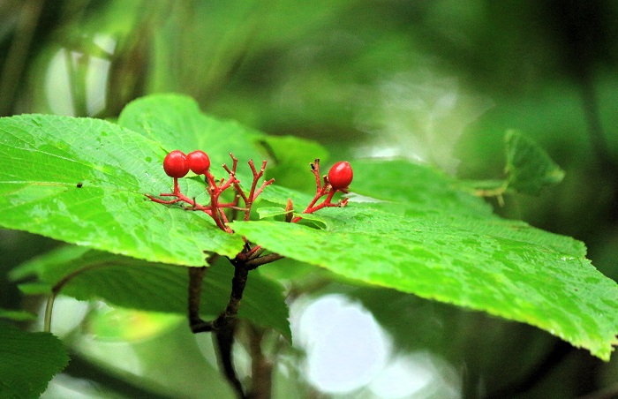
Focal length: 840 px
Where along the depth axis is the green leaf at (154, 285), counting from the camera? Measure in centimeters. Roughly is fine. 33
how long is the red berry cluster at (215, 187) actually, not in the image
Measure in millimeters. 64
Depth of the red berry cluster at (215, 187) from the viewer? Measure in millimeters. 262
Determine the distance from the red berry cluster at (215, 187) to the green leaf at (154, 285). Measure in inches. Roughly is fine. 3
